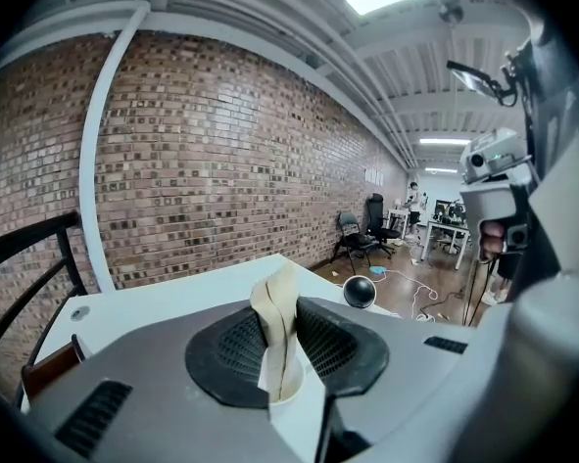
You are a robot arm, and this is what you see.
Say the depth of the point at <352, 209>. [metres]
~2.285 m
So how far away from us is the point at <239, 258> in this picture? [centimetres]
~120.9 cm
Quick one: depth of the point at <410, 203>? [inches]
~135.6 in
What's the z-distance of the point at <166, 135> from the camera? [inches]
~25.6 in
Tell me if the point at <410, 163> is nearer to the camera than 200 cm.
No
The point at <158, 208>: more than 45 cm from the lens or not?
Yes
